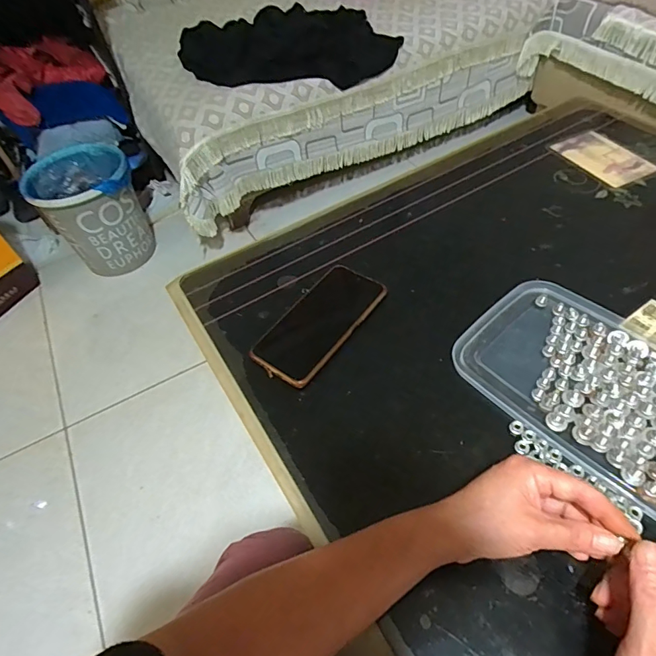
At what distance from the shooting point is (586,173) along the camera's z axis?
24.22 inches

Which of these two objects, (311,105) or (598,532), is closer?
(598,532)

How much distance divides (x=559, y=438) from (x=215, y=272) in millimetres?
413

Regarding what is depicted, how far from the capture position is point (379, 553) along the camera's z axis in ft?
1.000

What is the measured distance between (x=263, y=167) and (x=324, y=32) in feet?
1.257

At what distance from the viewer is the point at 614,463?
36.5cm

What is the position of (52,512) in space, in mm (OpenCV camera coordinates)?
(-493, 330, 792)

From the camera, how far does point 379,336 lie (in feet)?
1.560

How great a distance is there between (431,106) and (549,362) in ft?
3.324

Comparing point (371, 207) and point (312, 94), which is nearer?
point (371, 207)

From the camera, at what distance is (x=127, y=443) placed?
0.855m

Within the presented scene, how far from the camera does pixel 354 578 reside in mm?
298

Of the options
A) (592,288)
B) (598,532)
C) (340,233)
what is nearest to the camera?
(598,532)

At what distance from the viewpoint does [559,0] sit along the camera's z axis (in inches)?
45.04

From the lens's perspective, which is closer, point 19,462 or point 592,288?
point 592,288

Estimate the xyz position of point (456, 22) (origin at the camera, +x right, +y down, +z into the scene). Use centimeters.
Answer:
(33.6, -79.8, 115.3)

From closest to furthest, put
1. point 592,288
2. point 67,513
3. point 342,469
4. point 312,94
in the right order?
point 342,469
point 592,288
point 67,513
point 312,94

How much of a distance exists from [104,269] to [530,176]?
3.053 feet

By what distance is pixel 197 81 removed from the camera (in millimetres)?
1021

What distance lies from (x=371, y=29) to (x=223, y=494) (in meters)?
1.152

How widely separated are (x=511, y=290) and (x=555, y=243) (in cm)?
10.5

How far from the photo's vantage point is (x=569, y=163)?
0.633 m

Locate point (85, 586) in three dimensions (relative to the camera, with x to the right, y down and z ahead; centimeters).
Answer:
(-39.2, 41.8, 71.5)
